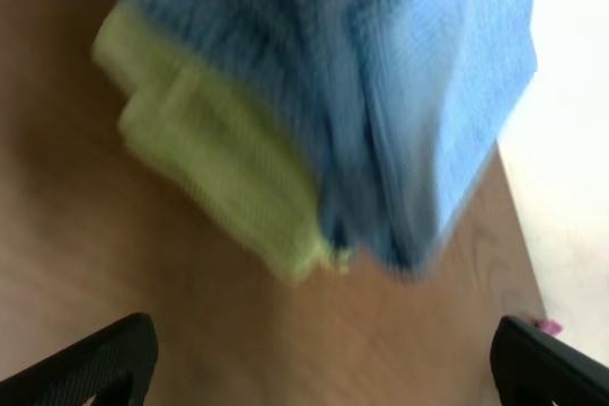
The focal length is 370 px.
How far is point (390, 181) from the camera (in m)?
0.121
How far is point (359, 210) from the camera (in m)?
0.130
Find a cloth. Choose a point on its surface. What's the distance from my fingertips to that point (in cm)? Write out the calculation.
Where the fingertips would meet: at (317, 333), depth ≈ 9.5 cm
Cloth: at (199, 128), depth ≈ 13.9 cm
Forward = object depth - fingertip depth = 13.9 - 9.5 = 4.4 cm
Right of the fingertips ≈ -4.5 cm
Down from the fingertips ≈ -6.2 cm
Straight-line distance = √(forward² + right² + down²) = √(4.4² + (-4.5)² + (-6.2)²) = 8.8 cm
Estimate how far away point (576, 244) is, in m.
0.575
